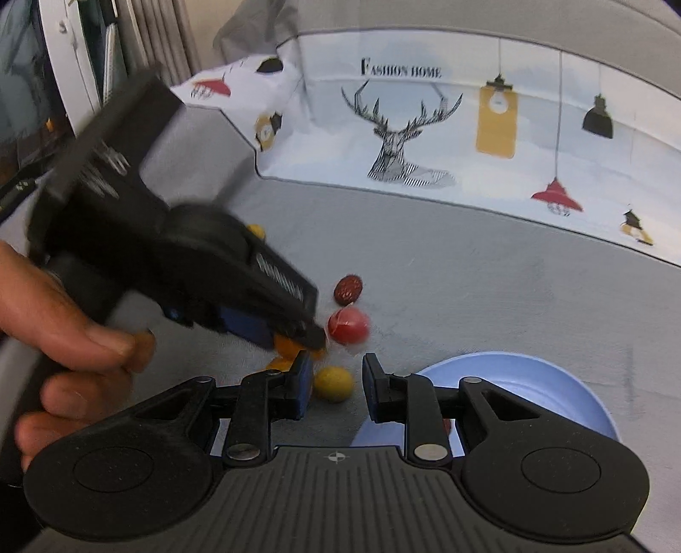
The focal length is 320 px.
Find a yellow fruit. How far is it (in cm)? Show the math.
Location: (334, 383)
Opposite edges: (328, 401), (338, 366)
Size in the image = sqrt((338 - 328)**2 + (401 - 366)**2) = 36 px
Actual size ~ 2.6 cm
Depth = focal length * actual size / size in the image = 320 * 2.6 / 36 = 23.1 cm
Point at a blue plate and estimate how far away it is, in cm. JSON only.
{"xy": [533, 379], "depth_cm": 19.6}
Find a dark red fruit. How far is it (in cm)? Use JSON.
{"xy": [348, 289], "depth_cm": 28.2}
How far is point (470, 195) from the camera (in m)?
0.384
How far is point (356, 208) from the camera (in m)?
0.388
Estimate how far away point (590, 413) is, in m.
0.162
